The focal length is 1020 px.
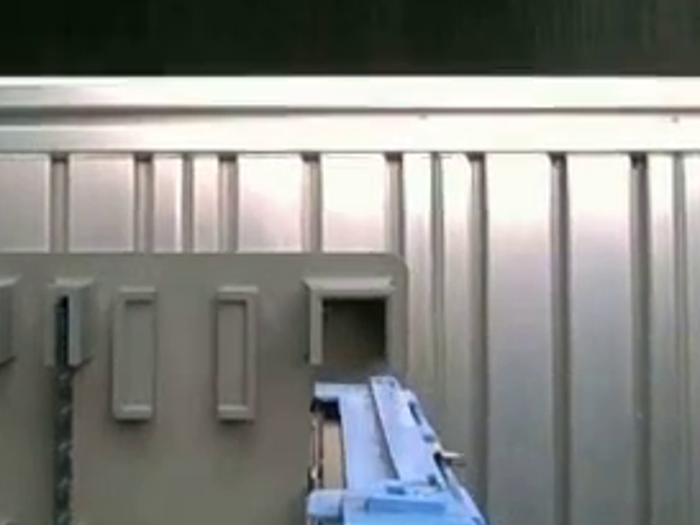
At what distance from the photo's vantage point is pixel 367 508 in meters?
0.14

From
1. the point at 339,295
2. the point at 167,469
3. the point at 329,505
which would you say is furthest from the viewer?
the point at 167,469

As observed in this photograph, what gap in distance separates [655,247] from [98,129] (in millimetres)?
273

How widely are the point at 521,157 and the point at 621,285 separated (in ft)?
0.26

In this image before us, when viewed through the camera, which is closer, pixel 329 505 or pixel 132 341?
pixel 329 505

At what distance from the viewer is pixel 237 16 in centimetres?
128.2

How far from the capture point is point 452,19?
1.30 m

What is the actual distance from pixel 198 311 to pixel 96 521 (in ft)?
0.35

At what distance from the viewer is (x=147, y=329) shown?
46.5 centimetres

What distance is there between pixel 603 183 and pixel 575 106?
0.04 meters

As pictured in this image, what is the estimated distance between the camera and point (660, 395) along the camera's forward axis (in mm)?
499

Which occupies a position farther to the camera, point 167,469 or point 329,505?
point 167,469

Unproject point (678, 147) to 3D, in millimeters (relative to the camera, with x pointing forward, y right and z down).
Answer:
(494, 160, -57)

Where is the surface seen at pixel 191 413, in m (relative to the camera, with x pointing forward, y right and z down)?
(0.472, -0.073, 0.069)

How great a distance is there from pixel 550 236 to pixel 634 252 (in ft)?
0.14

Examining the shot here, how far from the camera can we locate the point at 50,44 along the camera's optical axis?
1.27 m

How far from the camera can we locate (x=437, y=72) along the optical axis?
4.271ft

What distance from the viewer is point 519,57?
1.31m

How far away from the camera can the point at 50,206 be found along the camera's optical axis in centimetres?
47.4

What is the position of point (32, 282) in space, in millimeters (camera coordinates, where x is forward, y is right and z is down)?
(465, -146, 9)

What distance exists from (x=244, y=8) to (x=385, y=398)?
1.12m

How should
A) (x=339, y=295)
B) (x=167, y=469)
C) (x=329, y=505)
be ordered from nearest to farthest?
(x=329, y=505) → (x=339, y=295) → (x=167, y=469)
